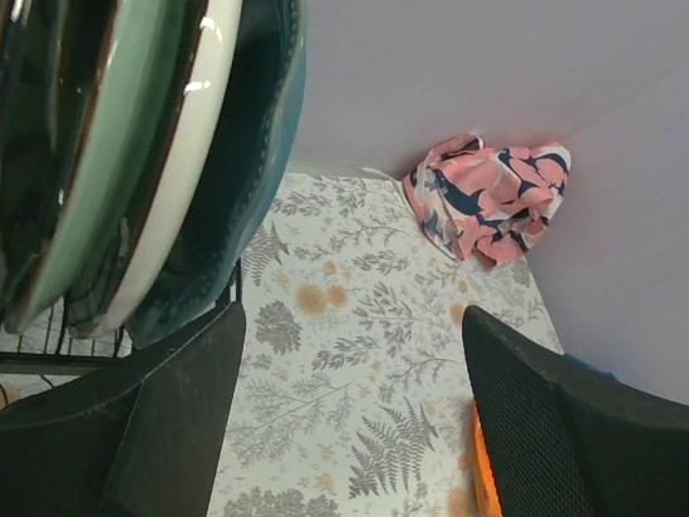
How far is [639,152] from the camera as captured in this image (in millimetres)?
800

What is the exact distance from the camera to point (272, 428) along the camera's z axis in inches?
19.95

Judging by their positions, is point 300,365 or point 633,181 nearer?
point 300,365

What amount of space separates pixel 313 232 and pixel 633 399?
576 millimetres

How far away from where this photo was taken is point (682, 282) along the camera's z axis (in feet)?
2.479

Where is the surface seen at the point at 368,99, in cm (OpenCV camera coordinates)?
(3.0, -20.1, 62.1)

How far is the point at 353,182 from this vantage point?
0.726 meters

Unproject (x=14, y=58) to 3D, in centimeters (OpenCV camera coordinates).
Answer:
(-6.6, -4.0, 9.8)

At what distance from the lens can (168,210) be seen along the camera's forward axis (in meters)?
0.130

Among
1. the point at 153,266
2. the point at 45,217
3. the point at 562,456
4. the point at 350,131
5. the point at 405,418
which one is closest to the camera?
the point at 562,456

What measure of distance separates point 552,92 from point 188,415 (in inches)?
30.55

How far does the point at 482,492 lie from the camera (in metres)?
0.606

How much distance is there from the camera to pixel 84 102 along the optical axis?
0.112 meters

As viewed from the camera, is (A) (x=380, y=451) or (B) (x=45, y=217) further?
(A) (x=380, y=451)

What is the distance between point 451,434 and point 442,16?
0.505m

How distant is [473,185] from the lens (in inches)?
30.39

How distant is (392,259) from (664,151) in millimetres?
481
